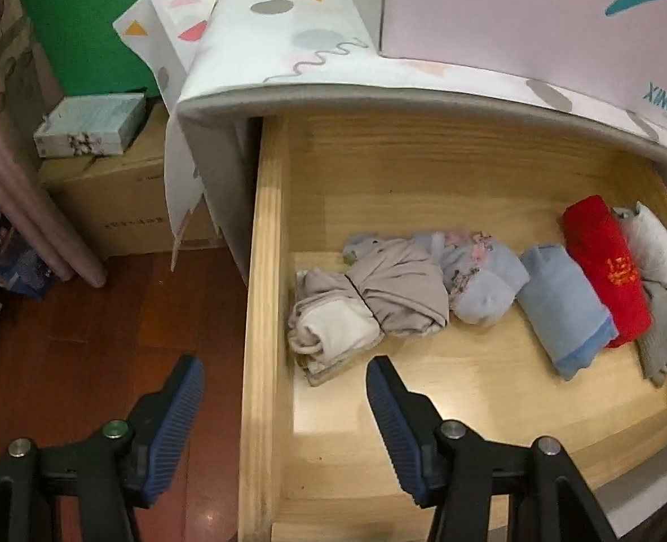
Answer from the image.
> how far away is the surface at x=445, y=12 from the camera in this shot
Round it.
~5 in
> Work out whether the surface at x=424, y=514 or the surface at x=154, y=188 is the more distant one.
The surface at x=154, y=188
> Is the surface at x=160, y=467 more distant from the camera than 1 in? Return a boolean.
True
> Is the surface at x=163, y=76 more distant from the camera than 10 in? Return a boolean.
True
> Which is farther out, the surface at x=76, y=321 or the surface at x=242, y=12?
The surface at x=76, y=321
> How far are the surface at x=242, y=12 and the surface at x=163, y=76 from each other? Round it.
~8 in
